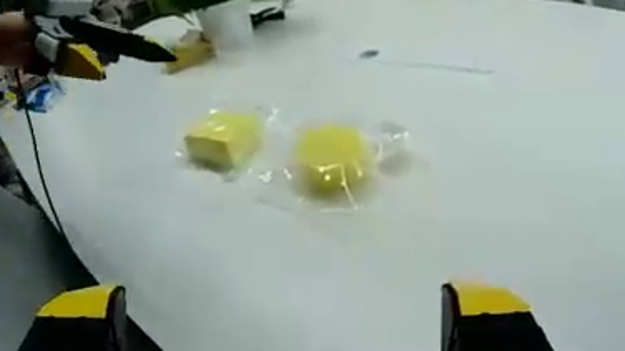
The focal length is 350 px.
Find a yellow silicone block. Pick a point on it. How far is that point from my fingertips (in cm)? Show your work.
Where the fingertips would meet: pixel (310, 278), depth ≈ 12.8 cm
Yellow silicone block: pixel (221, 140), depth ≈ 43.0 cm
Ahead = object depth − fingertip depth = 43.0 − 12.8 = 30.2 cm
Right of the fingertips ≈ -8.5 cm
Down from the fingertips ≈ -4.9 cm
Straight-line distance = √(ahead² + right² + down²) = √(30.2² + (-8.5)² + (-4.9)²) = 31.8 cm
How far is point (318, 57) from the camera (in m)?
0.714
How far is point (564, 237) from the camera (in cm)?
22.4
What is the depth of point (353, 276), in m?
0.268
